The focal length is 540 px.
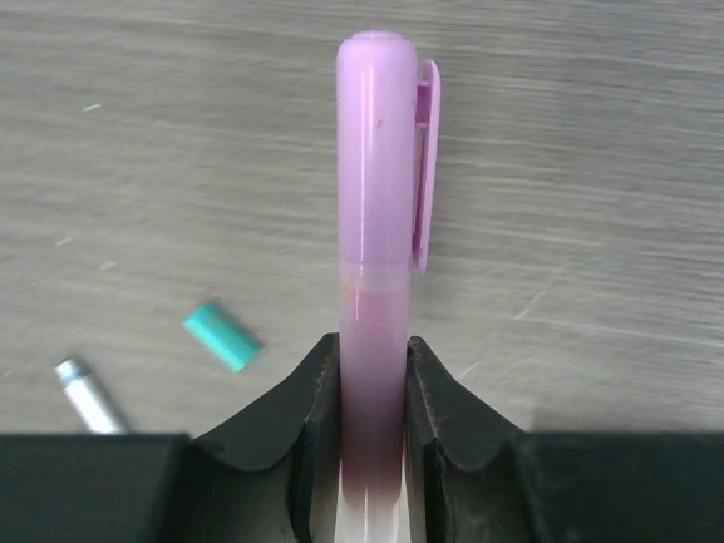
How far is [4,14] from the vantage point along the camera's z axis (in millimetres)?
214

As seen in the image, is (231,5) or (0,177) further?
(0,177)

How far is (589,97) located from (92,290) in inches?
8.28

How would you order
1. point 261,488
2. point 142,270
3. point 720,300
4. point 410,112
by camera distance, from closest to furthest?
1. point 261,488
2. point 410,112
3. point 720,300
4. point 142,270

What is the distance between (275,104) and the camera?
20.5 cm

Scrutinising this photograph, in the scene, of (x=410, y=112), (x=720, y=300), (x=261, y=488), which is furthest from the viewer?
(x=720, y=300)

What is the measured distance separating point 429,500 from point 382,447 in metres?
0.032

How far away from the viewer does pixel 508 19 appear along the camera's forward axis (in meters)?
0.187

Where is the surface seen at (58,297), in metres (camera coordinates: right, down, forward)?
(-0.130, 0.011, 0.235)

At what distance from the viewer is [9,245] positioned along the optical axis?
23.4cm

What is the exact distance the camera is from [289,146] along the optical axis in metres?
0.207

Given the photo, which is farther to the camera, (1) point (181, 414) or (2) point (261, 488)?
(1) point (181, 414)

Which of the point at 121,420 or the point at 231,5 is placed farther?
the point at 121,420

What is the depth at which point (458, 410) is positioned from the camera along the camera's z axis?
0.090m

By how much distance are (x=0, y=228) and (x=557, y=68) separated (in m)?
0.231

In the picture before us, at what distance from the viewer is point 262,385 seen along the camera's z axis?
0.230 meters

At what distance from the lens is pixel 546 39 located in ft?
0.611

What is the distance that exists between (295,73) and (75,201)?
105 mm

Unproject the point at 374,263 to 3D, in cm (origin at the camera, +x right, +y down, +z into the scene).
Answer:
(0.2, -0.1, 10.1)

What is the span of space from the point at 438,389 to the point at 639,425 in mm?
149

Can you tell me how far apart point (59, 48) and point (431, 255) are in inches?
6.45

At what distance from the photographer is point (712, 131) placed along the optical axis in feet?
0.604

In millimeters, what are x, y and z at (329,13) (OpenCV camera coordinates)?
(-11, -92, 196)
